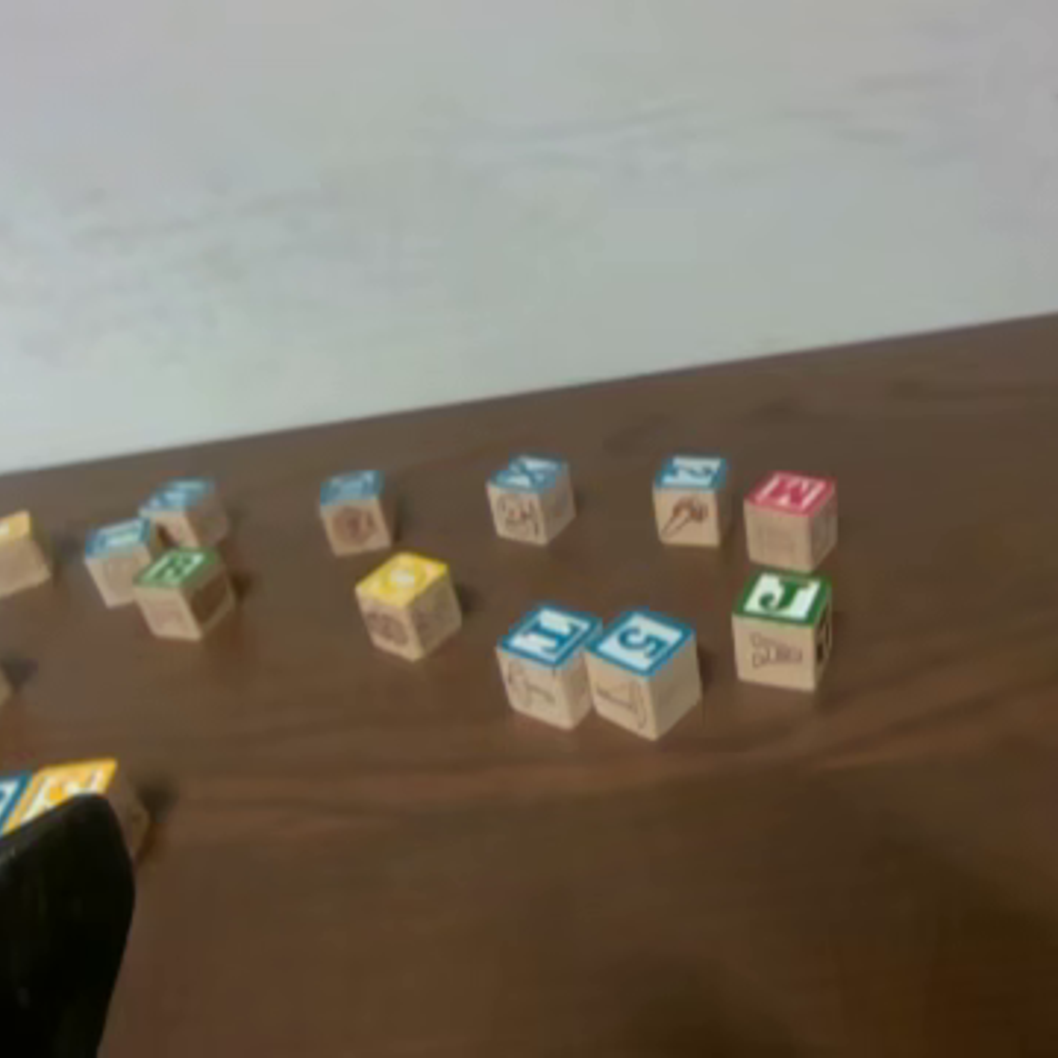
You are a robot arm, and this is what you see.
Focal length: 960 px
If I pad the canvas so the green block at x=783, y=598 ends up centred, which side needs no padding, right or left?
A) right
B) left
B
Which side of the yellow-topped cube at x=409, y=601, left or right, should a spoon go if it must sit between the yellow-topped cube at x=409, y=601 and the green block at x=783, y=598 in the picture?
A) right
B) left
A
